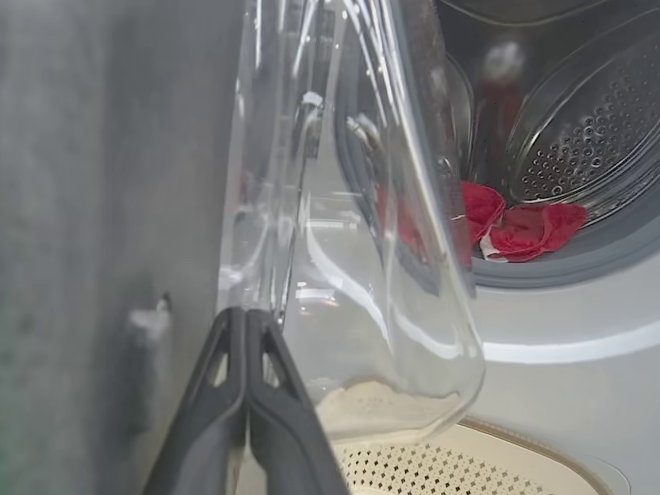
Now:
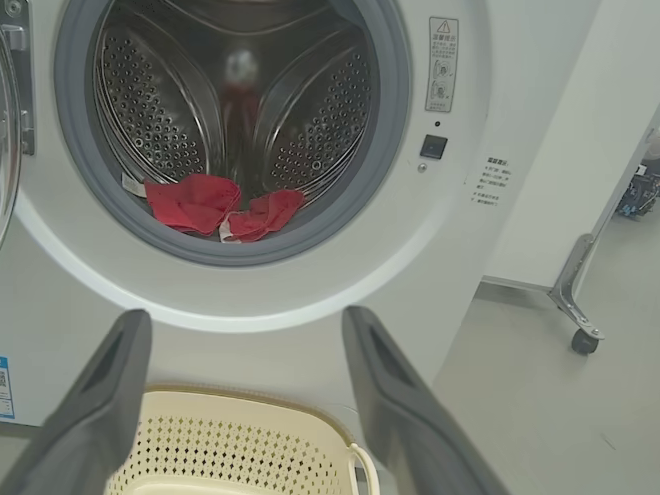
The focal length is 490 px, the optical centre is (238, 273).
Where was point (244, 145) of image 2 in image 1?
[494, 148]
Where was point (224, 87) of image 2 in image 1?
[481, 83]
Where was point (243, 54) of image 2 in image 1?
[509, 47]
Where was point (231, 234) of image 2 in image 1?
[496, 251]
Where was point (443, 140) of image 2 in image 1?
out of view
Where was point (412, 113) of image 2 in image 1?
out of view
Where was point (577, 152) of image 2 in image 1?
out of view
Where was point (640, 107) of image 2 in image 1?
out of view
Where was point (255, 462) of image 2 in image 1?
out of view
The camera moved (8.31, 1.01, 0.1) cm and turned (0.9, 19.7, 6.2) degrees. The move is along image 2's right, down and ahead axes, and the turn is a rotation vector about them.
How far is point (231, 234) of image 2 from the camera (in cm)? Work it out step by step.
In image 1: (496, 251)
Lens distortion: small
Corrected for the turn = (496, 251) rotated by (-0.9, -19.7, -6.2) degrees = (305, 244)
Disparity in x = 305 - 231 = 74 px
Pixels from centre = 305 - 238 = 67 px
Depth = (focal length · move right - pixels from centre · move ahead) / disparity = (490 · 8.31 - 67 · 0.1) / 74 = (4071.9 - 6.7) / 74 = 4065.2 / 74 = 54.9 cm
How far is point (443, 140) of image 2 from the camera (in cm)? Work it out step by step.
In image 1: out of view, so can't triangulate
Depth by eye ≈ 46.4 cm
